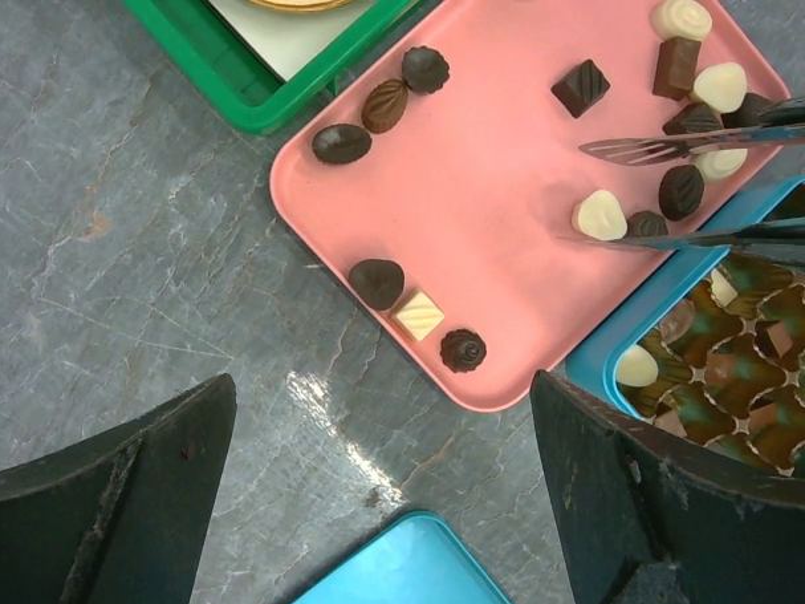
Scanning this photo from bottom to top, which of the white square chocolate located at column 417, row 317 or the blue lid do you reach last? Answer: The white square chocolate.
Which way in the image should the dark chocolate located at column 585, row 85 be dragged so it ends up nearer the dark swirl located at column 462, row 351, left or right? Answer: Left.
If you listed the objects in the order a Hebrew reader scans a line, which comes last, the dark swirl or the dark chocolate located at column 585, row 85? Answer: The dark swirl.
